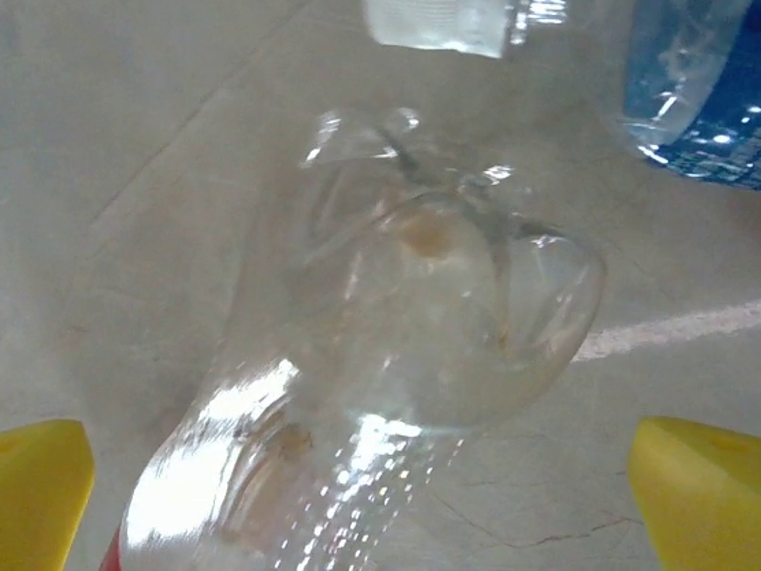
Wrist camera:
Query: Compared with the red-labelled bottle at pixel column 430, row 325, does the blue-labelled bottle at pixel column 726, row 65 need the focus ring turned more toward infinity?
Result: no
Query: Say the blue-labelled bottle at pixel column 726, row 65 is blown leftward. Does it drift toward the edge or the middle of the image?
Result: the middle
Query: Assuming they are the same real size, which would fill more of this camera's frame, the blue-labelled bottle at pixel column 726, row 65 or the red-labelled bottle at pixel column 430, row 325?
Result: the blue-labelled bottle
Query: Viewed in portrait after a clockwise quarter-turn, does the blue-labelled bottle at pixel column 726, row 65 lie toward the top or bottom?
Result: bottom
